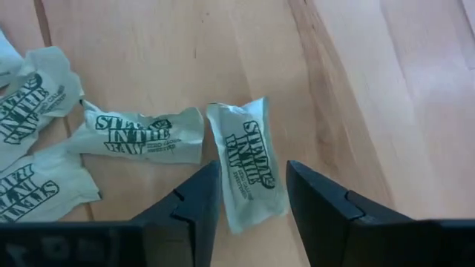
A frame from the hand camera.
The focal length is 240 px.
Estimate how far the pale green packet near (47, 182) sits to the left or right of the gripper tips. left 4 inches
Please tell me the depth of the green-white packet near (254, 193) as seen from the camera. 4 inches
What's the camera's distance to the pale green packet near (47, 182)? 4 inches
